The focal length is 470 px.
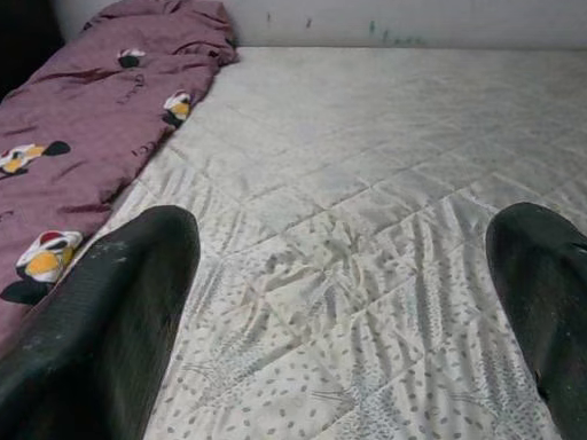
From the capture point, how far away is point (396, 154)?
0.823 metres

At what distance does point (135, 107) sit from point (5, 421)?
100.9cm

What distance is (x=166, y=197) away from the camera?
0.767m

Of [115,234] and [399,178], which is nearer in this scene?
[115,234]

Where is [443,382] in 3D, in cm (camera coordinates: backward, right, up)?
(-47.5, 15.4, -16.7)

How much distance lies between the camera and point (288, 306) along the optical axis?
1.871ft

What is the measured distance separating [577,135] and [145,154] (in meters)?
0.806

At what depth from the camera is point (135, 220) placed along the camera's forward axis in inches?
3.59

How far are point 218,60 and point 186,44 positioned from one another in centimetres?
8.7

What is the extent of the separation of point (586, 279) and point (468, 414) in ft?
1.438

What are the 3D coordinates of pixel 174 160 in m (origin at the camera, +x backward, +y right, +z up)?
(-0.855, -0.217, 0.108)

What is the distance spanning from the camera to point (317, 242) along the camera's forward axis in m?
0.657

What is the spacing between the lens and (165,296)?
0.086 m

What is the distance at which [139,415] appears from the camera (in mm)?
77

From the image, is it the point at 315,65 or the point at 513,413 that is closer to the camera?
the point at 513,413

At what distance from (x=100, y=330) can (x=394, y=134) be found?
0.863 m

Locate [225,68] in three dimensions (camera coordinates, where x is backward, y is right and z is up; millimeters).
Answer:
(-1185, -175, 391)

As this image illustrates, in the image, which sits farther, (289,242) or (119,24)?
(119,24)

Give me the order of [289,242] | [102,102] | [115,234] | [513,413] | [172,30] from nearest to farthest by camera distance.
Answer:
[115,234] < [513,413] < [289,242] < [102,102] < [172,30]

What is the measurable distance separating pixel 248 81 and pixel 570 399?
111.2 cm

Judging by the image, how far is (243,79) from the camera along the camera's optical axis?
3.697 feet

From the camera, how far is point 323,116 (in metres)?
0.953

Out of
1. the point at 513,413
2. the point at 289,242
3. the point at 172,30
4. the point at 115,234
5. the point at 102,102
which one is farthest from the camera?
the point at 172,30
